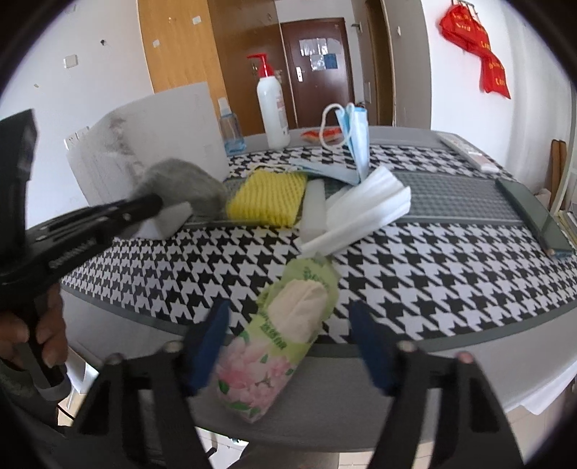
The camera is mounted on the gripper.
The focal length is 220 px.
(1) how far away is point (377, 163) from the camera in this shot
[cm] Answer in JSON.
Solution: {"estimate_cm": 29.5}
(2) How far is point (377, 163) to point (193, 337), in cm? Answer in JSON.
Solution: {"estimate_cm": 31.8}
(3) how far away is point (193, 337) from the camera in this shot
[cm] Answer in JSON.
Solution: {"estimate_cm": 7.7}
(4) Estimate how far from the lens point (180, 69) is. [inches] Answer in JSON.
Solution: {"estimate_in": 40.1}
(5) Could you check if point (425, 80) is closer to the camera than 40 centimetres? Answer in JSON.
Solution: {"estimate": false}
